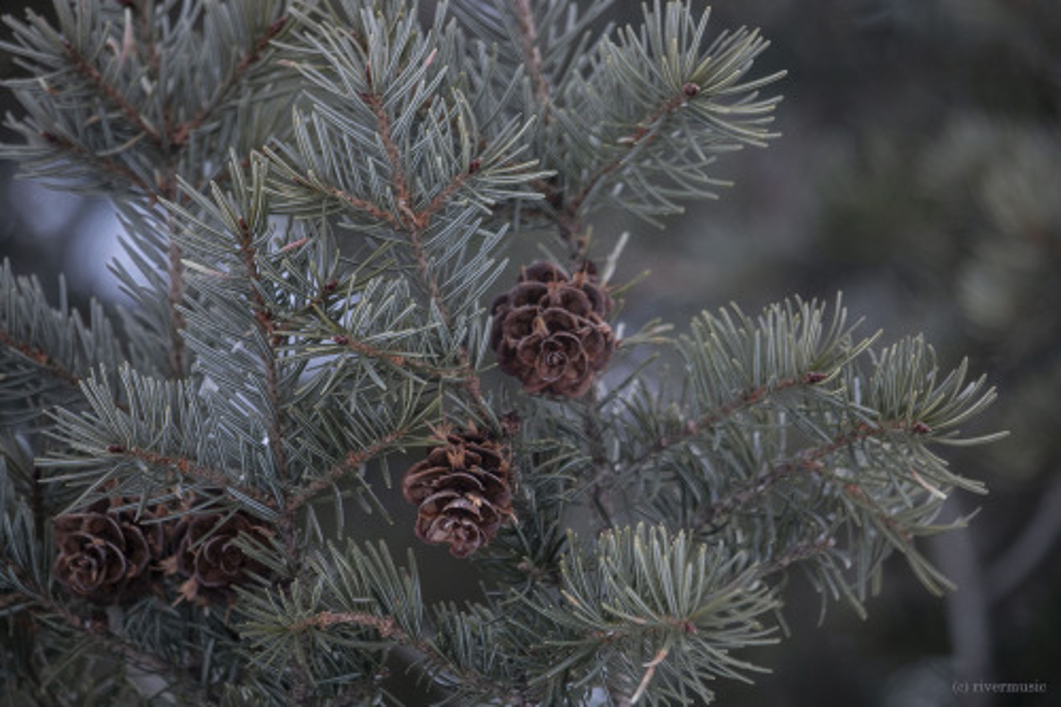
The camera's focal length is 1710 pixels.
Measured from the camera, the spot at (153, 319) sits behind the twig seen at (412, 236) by 9.8 centimetres.
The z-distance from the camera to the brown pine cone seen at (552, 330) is 50.0 centimetres.
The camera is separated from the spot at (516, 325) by 50.6 centimetres.
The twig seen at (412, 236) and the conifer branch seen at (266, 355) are 5.3 centimetres apart.
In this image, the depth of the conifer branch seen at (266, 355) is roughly 46.6 centimetres.
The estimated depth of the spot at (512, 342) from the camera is 50.0 centimetres.
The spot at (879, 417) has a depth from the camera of 48.7 centimetres.
